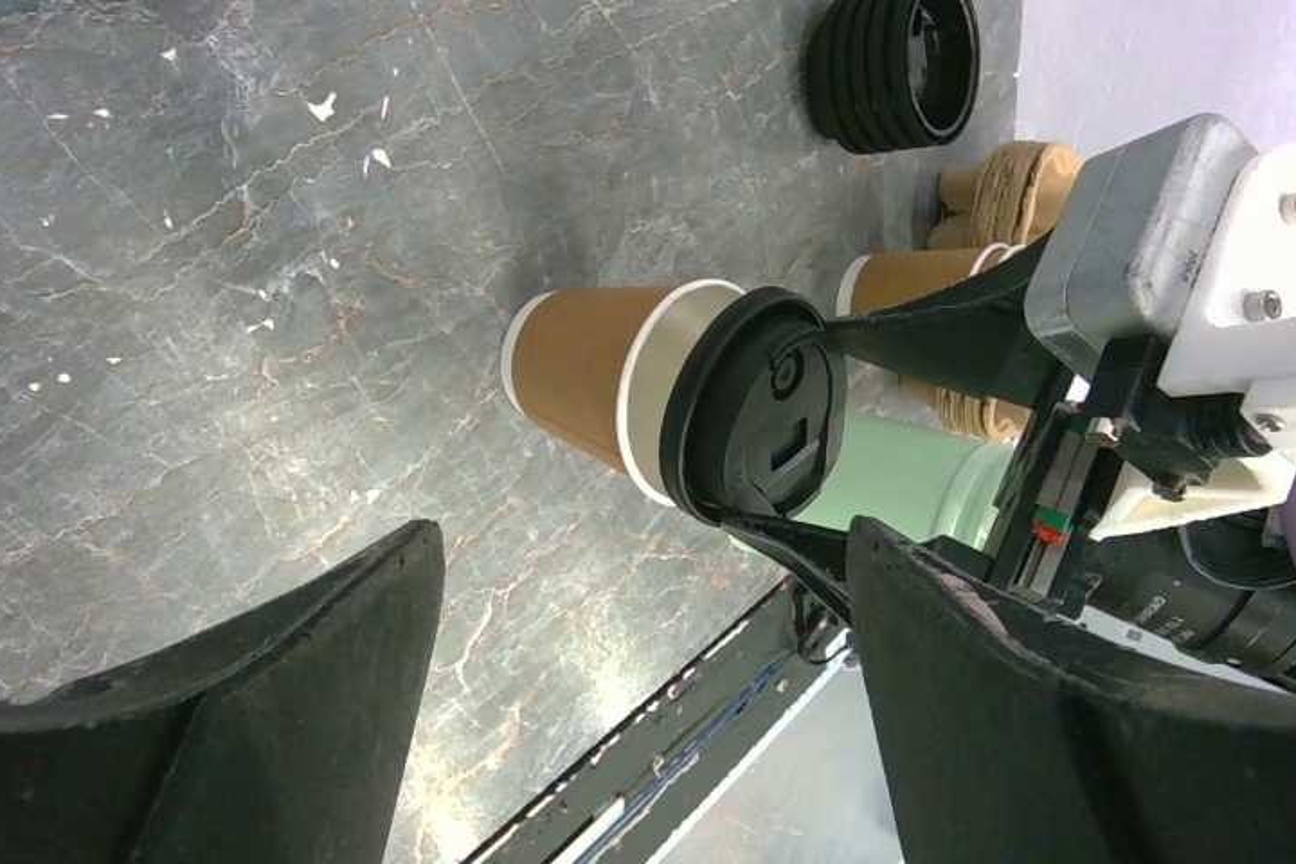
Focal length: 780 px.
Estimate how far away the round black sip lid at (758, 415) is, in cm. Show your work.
Actual span ≈ 8.3 cm
Edges: (714, 522), (806, 301)
Apparent span = sqrt((806 - 714)^2 + (522 - 301)^2) = 239 px
Distance = focal length * actual span / apparent span = 780 * 8.3 / 239 = 27.1 cm
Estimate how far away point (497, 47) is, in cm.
30.4
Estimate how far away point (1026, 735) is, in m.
0.077
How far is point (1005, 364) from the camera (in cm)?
24.8
